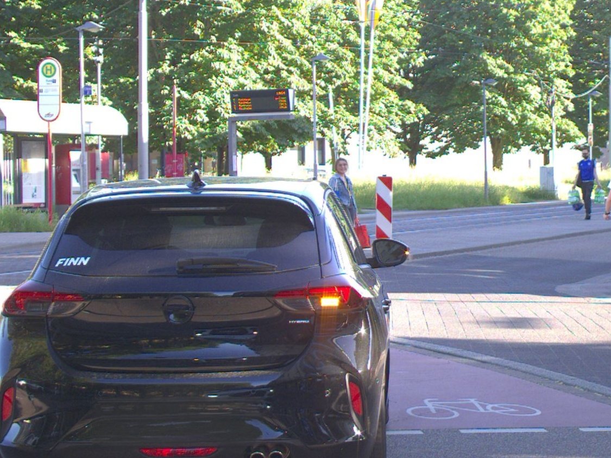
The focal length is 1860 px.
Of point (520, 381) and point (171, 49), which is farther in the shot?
point (171, 49)

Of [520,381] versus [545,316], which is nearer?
[520,381]

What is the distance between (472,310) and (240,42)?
48730 mm

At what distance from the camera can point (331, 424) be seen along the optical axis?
741 cm

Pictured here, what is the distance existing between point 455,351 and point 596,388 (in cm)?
250

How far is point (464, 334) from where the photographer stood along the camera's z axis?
1635cm

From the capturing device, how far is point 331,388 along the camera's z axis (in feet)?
24.4

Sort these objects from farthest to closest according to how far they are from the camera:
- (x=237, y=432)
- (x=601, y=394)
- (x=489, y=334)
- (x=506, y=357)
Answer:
(x=489, y=334), (x=506, y=357), (x=601, y=394), (x=237, y=432)

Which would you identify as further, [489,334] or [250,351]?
[489,334]

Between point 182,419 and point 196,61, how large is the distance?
2132 inches

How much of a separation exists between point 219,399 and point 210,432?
0.49 feet

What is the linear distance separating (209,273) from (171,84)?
5296 cm

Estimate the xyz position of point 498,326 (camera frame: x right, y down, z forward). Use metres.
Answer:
(1.79, 0.90, 17.20)

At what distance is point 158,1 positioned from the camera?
192ft

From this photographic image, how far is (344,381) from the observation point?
24.4ft

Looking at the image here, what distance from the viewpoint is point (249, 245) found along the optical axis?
7.67 metres

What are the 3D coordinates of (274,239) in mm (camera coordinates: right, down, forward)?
(-129, 41, 7736)

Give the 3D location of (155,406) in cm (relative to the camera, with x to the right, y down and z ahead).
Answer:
(-59, 70, 737)

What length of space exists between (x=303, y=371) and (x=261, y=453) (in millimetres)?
364

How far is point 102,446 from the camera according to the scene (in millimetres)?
7545

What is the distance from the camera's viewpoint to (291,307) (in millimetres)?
7446

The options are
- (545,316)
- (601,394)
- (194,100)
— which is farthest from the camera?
(194,100)

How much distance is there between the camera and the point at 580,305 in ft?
65.9
